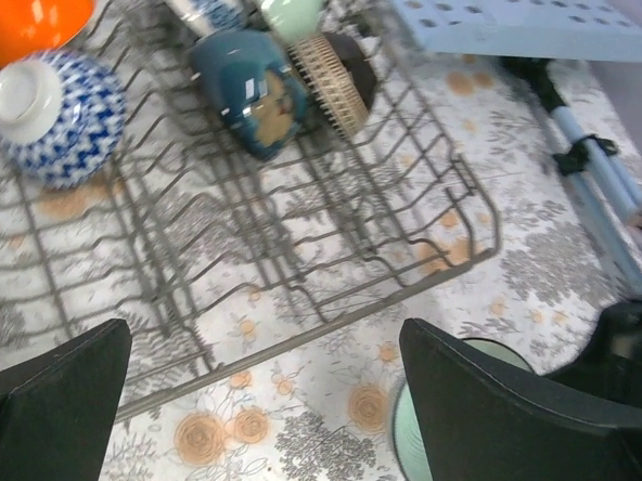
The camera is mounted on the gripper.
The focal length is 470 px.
* **nearest fingertip candidate the dark blue bowl at 251,86 vs the orange bowl at 17,27:** The dark blue bowl
* **required lateral move for the blue-and-white bowl at 56,102:** Left
* **the blue-and-white bowl at 56,102 ahead of fingertips along the gripper's axis:** 231 millimeters
